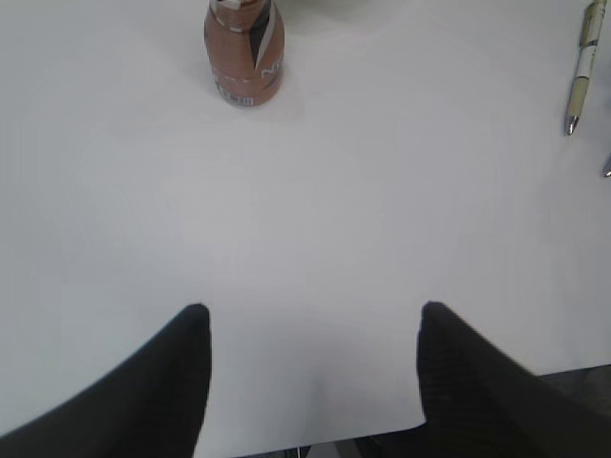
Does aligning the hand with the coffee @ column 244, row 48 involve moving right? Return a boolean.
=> false
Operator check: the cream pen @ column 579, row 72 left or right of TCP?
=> right
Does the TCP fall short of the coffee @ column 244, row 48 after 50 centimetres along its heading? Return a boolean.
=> false
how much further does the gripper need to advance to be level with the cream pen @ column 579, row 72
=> 35 centimetres
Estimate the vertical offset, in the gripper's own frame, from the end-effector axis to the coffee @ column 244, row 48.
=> 6 centimetres up
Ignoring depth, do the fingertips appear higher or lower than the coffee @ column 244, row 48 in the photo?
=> lower
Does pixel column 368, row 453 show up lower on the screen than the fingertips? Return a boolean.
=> true
